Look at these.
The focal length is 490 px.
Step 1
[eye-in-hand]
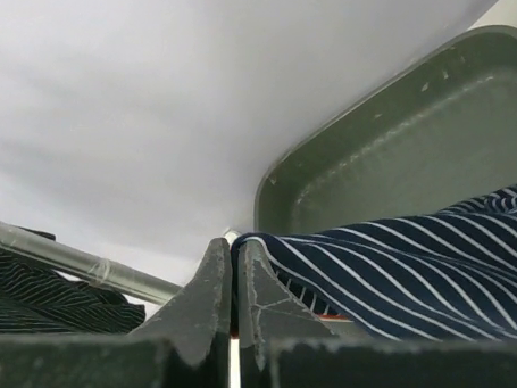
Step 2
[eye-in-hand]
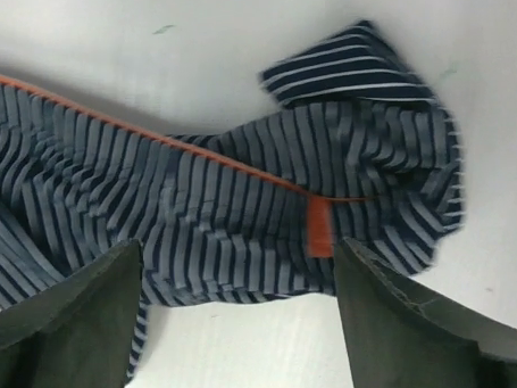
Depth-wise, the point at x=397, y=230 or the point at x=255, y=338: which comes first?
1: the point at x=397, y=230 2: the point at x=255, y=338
1
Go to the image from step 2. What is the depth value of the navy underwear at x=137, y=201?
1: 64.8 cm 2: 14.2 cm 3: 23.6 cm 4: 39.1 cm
3
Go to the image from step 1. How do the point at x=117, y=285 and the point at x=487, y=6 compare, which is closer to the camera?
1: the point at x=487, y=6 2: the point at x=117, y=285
2
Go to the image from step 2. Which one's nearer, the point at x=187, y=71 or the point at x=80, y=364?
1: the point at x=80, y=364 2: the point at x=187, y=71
1
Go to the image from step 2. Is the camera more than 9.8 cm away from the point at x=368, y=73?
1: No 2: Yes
2
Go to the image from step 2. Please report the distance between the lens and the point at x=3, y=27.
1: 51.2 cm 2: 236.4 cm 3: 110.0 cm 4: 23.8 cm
4
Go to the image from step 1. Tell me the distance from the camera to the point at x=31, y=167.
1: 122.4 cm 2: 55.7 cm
2
